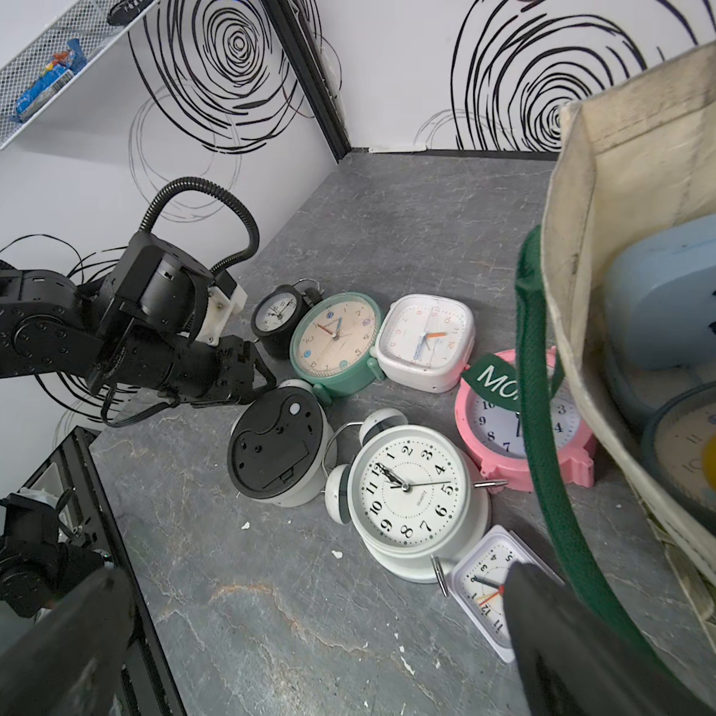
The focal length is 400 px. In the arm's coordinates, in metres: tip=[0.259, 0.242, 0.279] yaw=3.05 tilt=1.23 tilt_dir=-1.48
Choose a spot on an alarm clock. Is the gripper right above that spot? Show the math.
Alarm clock: pixel (334, 336)
Spot straight below the gripper: (498, 685)
Error right in the picture ~ -0.098 m
Error up in the picture ~ 0.314 m
Picture right, in the arm's axes = (cos(yaw), sin(yaw)) = (cos(3.05), sin(3.05)) = (-0.996, 0.091)
Picture up, in the arm's axes = (-sin(yaw), cos(yaw)) = (-0.091, -0.996)
Move = error right * picture right + error up * picture up = -0.098 * (-0.996, 0.091) + 0.314 * (-0.091, -0.996) = (0.069, -0.322) m
Goal = tip + move = (0.259, 0.242) + (0.069, -0.322) = (0.328, -0.080) m
Distance to move = sqrt(0.069**2 + (-0.322)**2) = 0.329 m
Lined up (within 0.02 m)? 0.329 >= 0.02, so no
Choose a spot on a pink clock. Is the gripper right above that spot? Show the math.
Pink clock: pixel (489, 426)
Spot straight below the gripper: (498, 685)
Error right in the picture ~ 0.042 m, after correcting for the viewing angle (in raw pixels, the point is left of the landing spot)
Error up in the picture ~ 0.164 m
Picture right, in the arm's axes = (cos(yaw), sin(yaw)) = (cos(3.05), sin(3.05)) = (-0.996, 0.091)
Picture up, in the arm's axes = (-sin(yaw), cos(yaw)) = (-0.091, -0.996)
Move = error right * picture right + error up * picture up = 0.042 * (-0.996, 0.091) + 0.164 * (-0.091, -0.996) = (-0.057, -0.160) m
Goal = tip + move = (0.259, 0.242) + (-0.057, -0.160) = (0.202, 0.082) m
Distance to move = sqrt((-0.057)**2 + (-0.160)**2) = 0.170 m
Lined up (within 0.02 m)? 0.170 >= 0.02, so no
